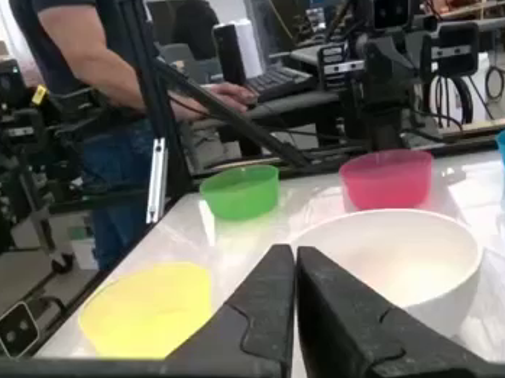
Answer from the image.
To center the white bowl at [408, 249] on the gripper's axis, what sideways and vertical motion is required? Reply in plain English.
Shift 12.7 centimeters right and 14.4 centimeters down.
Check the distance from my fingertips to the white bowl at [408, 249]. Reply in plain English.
It measures 33.0 centimeters.
